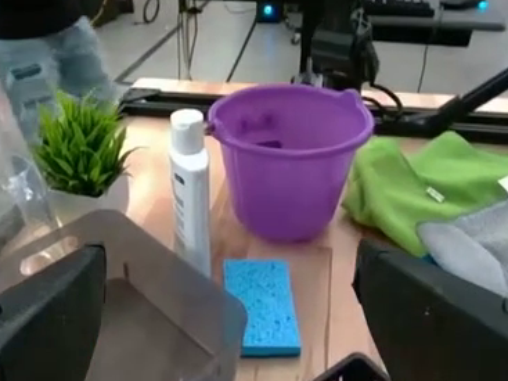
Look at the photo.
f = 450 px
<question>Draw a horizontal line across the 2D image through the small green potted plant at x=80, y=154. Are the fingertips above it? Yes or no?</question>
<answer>No.</answer>
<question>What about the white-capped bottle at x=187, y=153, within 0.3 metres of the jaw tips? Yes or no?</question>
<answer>yes</answer>
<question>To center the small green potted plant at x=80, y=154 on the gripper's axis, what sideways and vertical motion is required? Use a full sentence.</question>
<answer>Aligning the claw with the small green potted plant at x=80, y=154 in the gripper's frame takes 0.124 metres left and 0.073 metres down.</answer>
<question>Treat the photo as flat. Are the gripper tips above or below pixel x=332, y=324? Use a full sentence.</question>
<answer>The gripper tips appear above pixel x=332, y=324 in the photo.</answer>
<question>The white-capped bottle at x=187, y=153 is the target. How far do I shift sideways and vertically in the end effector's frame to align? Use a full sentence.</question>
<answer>In the end effector's frame, pointing the fingers straight at the white-capped bottle at x=187, y=153 calls for a shift of 0.016 metres left and 0.048 metres down.</answer>
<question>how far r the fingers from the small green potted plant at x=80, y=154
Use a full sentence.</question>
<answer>Distance from the claw tips to the small green potted plant at x=80, y=154 is estimated at 0.363 metres.</answer>
